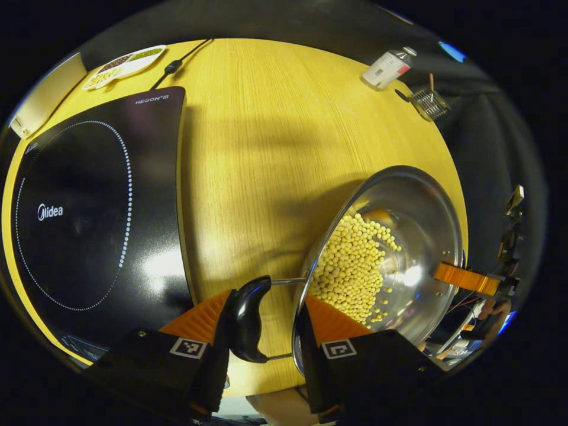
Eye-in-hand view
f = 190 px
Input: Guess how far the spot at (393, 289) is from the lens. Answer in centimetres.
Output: 21.7 centimetres
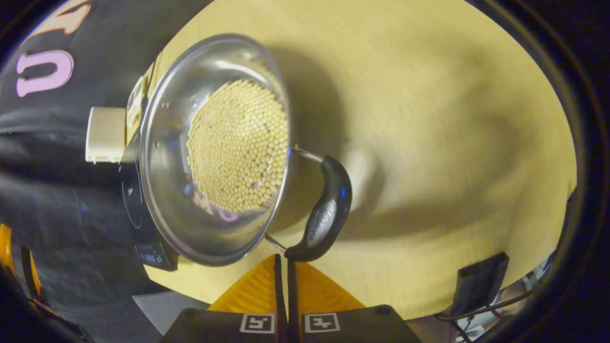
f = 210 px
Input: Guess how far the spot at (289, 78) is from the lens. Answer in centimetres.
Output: 18.5 centimetres
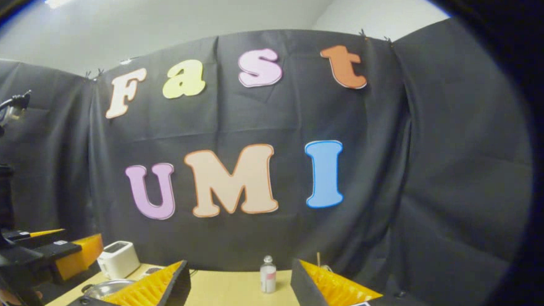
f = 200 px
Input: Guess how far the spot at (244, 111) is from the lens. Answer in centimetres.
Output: 84.1 centimetres
